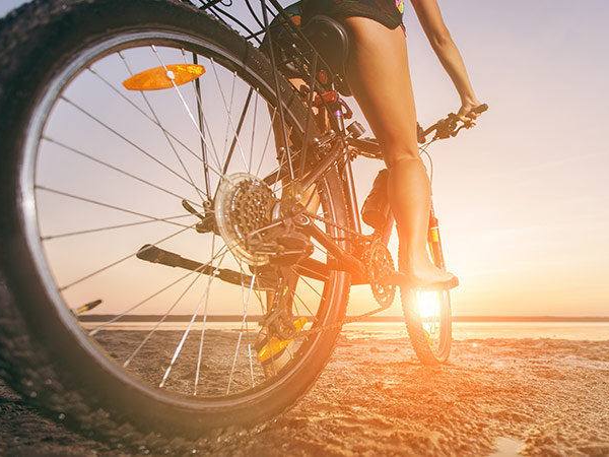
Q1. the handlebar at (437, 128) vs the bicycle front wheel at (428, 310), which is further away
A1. bicycle front wheel

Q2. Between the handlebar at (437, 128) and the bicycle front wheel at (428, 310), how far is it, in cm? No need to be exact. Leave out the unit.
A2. 81

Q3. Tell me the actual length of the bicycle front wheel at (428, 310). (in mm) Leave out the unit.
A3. 646

